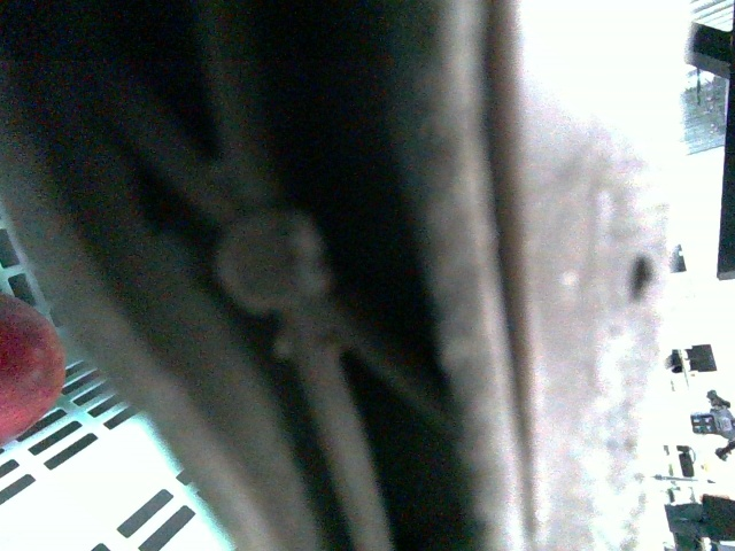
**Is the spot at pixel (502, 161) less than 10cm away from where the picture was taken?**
Yep

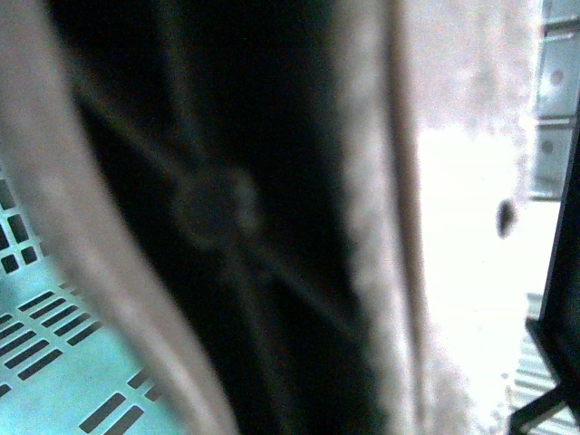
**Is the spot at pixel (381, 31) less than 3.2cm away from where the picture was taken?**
Nope

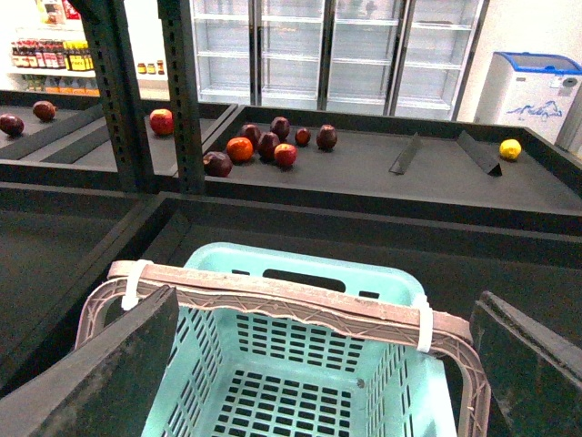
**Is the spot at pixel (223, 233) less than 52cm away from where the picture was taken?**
Nope

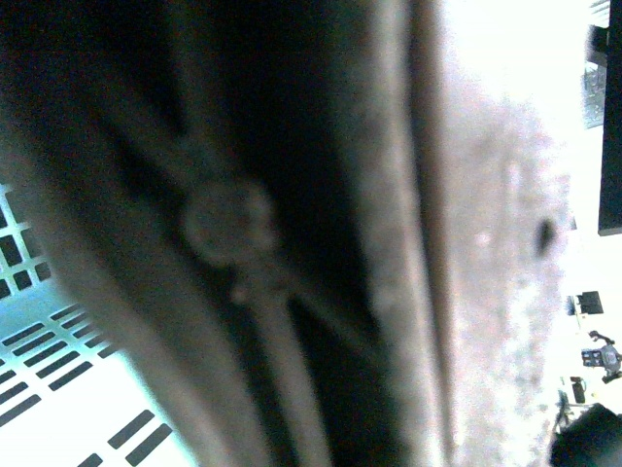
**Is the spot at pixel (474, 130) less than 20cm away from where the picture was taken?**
Yep

